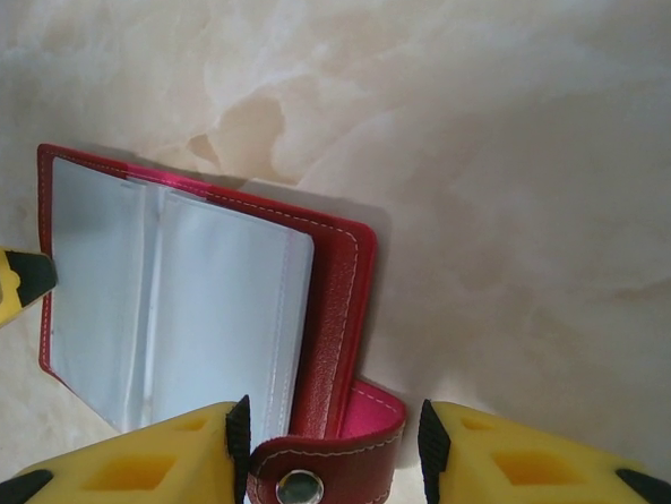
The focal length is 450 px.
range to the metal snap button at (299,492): 8.7 cm.
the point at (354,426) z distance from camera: 11.5 cm.
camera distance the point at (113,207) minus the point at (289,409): 3.7 cm.
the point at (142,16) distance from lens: 15.3 cm.
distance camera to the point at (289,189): 12.5 cm.
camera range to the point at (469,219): 9.9 cm.
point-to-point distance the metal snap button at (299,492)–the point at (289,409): 3.5 cm.
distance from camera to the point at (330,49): 11.4 cm.
